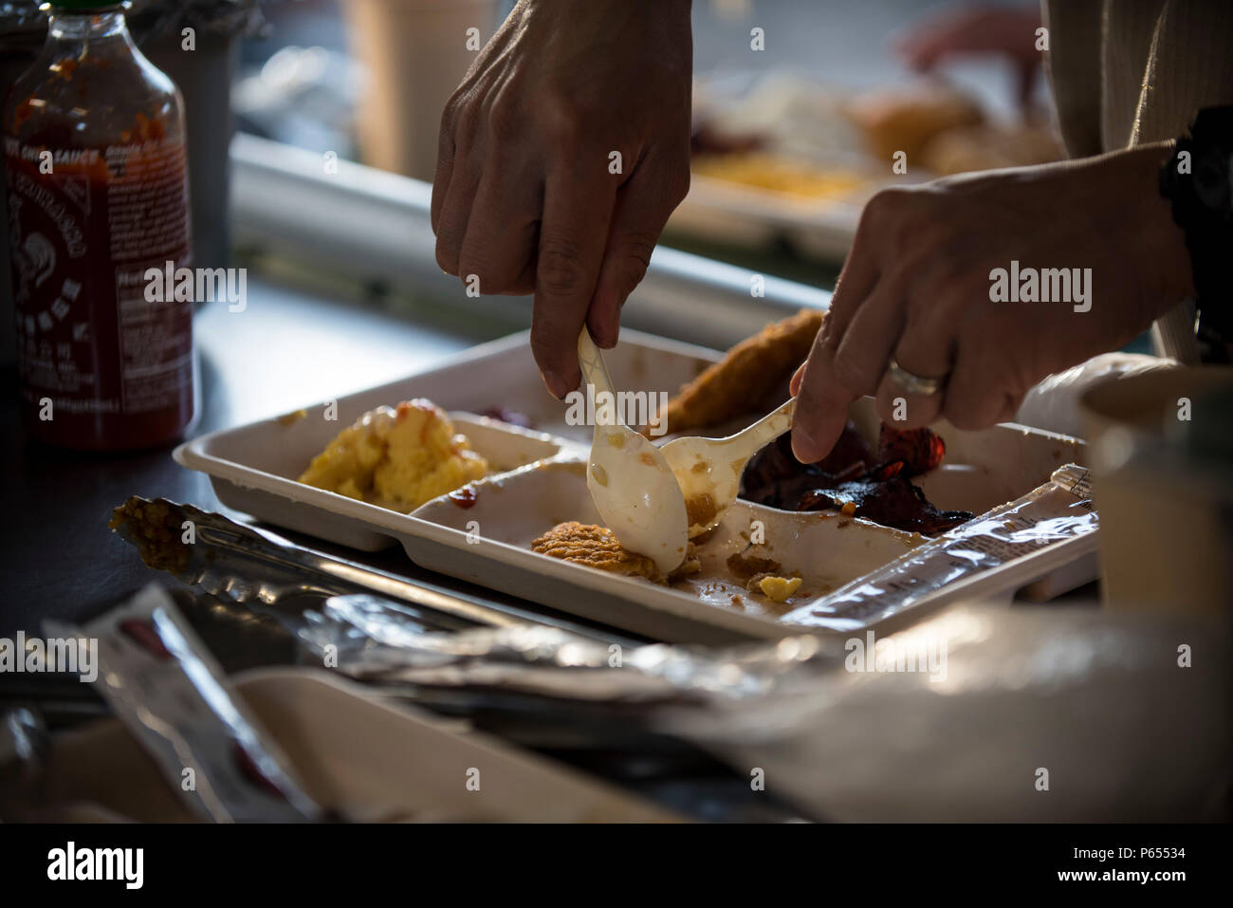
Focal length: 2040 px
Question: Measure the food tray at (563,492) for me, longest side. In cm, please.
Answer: 31.7 centimetres

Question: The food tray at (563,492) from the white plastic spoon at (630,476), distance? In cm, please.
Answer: 7.3 centimetres

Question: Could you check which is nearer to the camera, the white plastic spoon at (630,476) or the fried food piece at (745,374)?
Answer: the white plastic spoon

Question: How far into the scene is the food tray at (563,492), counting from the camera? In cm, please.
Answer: 73.3 centimetres

